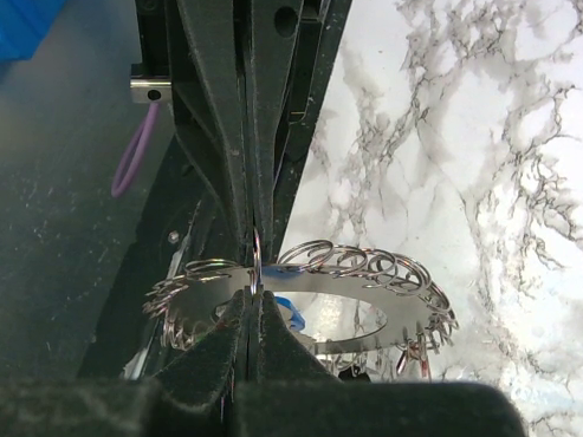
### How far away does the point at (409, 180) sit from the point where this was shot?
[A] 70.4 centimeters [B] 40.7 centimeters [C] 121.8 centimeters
B

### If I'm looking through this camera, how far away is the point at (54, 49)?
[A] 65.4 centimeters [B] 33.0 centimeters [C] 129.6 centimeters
A

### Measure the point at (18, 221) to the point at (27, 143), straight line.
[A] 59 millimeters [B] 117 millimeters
B

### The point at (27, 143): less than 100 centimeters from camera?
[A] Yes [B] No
A

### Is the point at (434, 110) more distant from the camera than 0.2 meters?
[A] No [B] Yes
B

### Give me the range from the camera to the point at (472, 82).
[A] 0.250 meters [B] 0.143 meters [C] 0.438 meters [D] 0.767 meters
C

